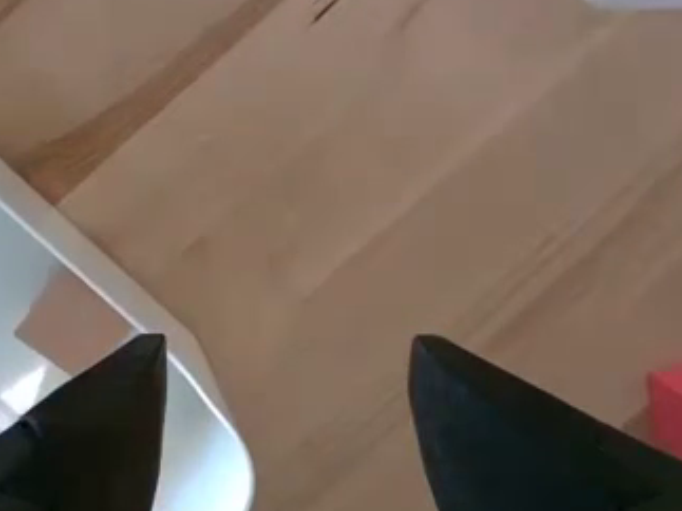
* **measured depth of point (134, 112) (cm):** 23.6
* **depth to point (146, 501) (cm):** 8.6
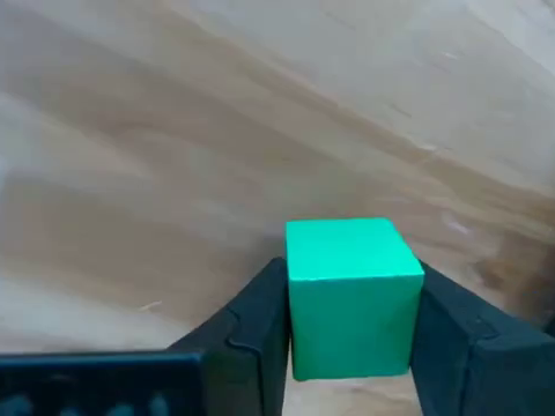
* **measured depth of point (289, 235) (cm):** 10.3
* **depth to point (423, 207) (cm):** 12.4
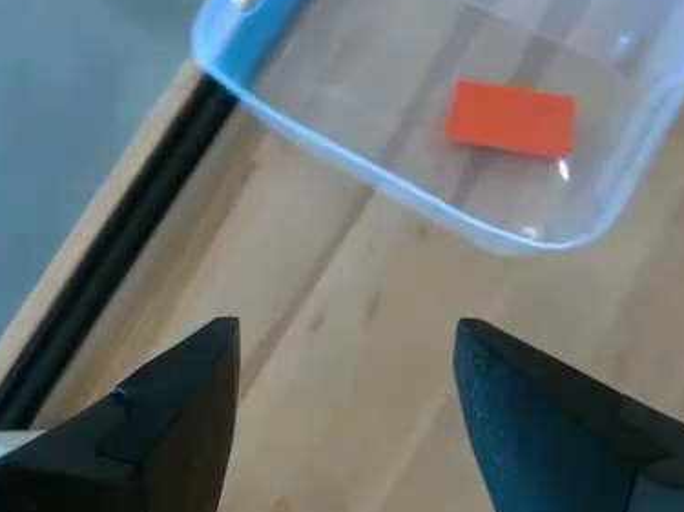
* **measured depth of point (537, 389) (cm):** 8.1
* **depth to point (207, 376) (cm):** 7.8
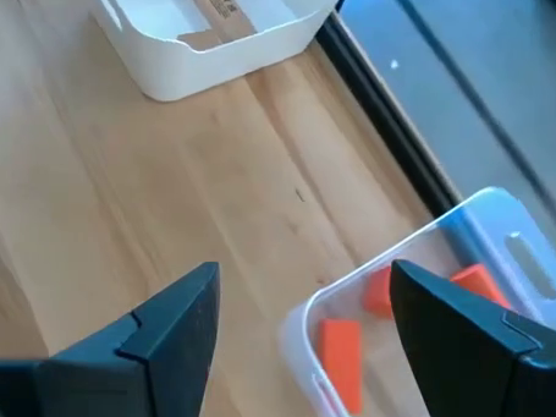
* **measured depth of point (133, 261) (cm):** 28.5
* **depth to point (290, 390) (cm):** 28.5
